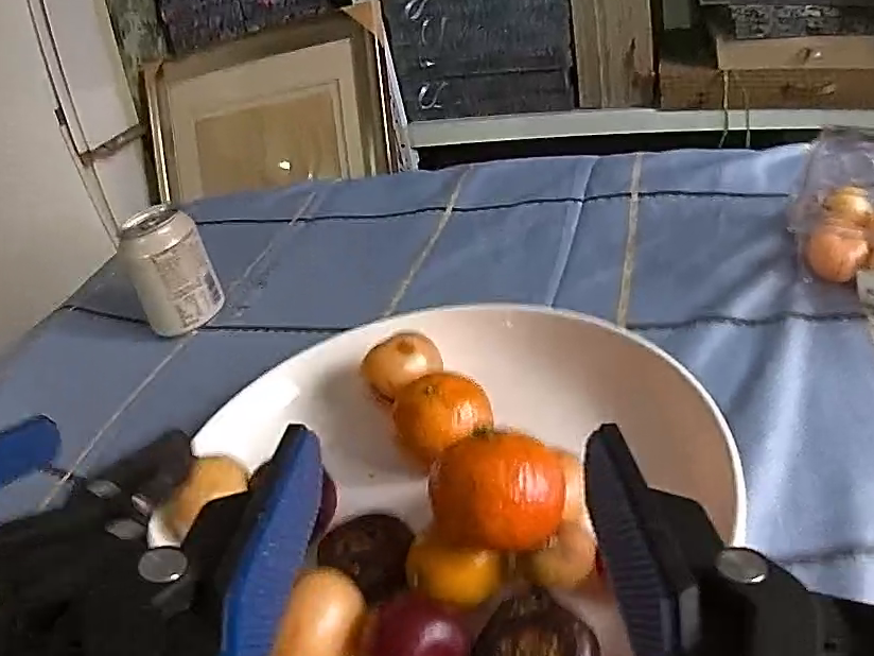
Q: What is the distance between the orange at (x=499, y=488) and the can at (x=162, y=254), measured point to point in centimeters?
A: Somewhere around 33.5 cm.
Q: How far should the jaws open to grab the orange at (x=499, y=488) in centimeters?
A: 4.6 cm or so.
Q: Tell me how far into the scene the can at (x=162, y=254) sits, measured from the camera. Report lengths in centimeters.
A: Maybe 43.6 cm.
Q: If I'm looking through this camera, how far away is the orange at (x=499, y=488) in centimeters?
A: About 20.0 cm.
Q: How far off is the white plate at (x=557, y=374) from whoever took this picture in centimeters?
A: I'd estimate 33.0 cm.
